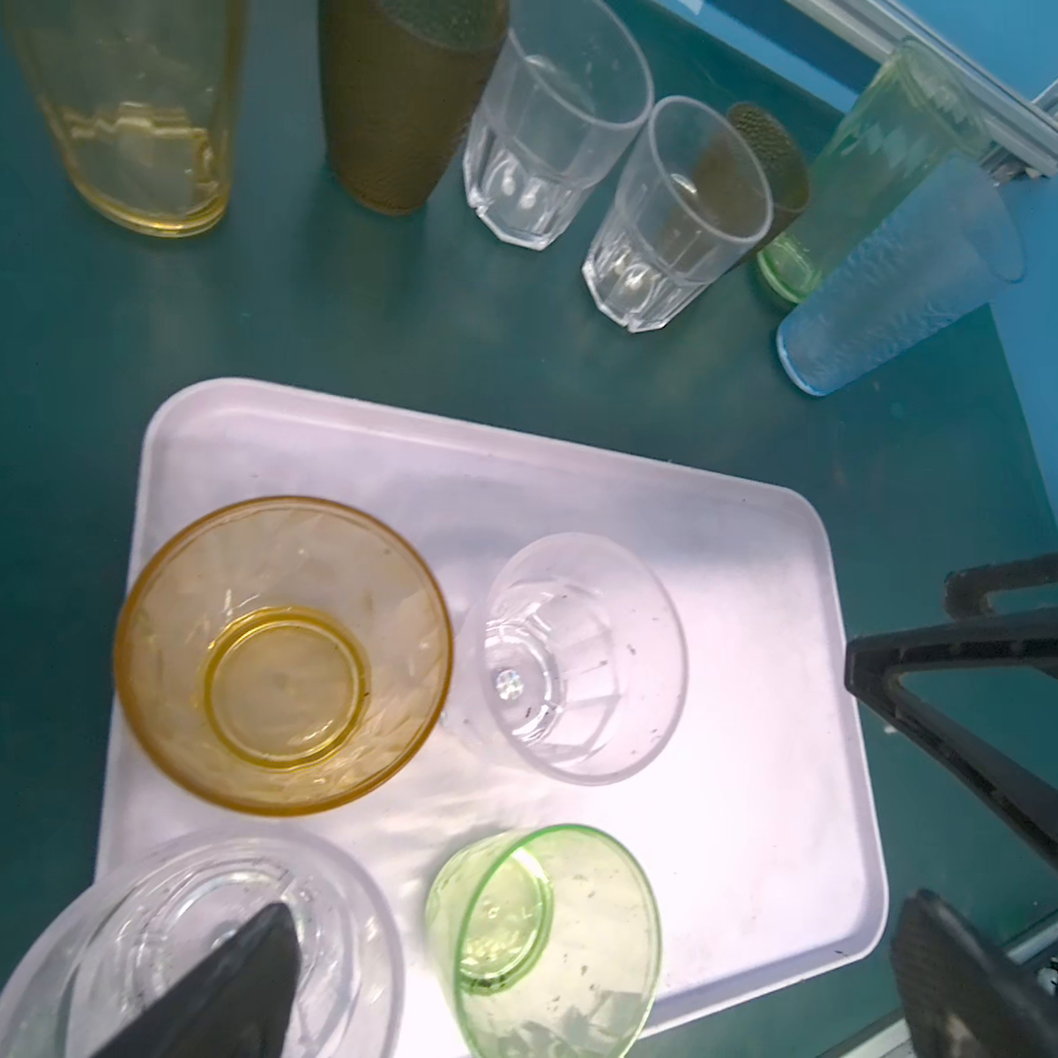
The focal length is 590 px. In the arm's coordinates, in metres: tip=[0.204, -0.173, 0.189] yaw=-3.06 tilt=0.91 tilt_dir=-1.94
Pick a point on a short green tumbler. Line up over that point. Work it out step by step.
Short green tumbler: at (540, 905)
Going straight down, the gripper lands at: (377, 846)
Gap right in the image ≈ 0.071 m
Gap up in the image ≈ -0.025 m
Image right, in the arm's axes = (cos(yaw), sin(yaw)) = (cos(-3.06), sin(-3.06)) = (-0.997, -0.082)
Image up, in the arm's axes = (-sin(yaw), cos(yaw)) = (0.082, -0.997)
Move = gap right × image right + gap up × image up = 0.071 × (-0.997, -0.082) + (-0.025) × (0.082, -0.997) = (-0.073, 0.019) m
New position = tip + move = (0.204, -0.173) + (-0.073, 0.019) = (0.131, -0.154) m
Length of the move = √((-0.073)² + 0.019²) = 0.075 m
Lined up before moving (within 0.02 m)? 0.075 ≥ 0.02, so no
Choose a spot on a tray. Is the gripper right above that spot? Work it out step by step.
Tray: at (745, 821)
Going straight down, the gripper lands at: (377, 846)
Gap right in the image ≈ 0.193 m
Gap up in the image ≈ 0.005 m
Image right, in the arm's axes = (cos(yaw), sin(yaw)) = (cos(-3.06), sin(-3.06)) = (-0.997, -0.082)
Image up, in the arm's axes = (-sin(yaw), cos(yaw)) = (0.082, -0.997)
Move = gap right × image right + gap up × image up = 0.193 × (-0.997, -0.082) + 0.005 × (0.082, -0.997) = (-0.192, -0.021) m
New position = tip + move = (0.204, -0.173) + (-0.192, -0.021) = (0.012, -0.194) m
Length of the move = √((-0.192)² + (-0.021)²) = 0.193 m
Lined up (within 0.02 m)? 0.193 ≥ 0.02, so no
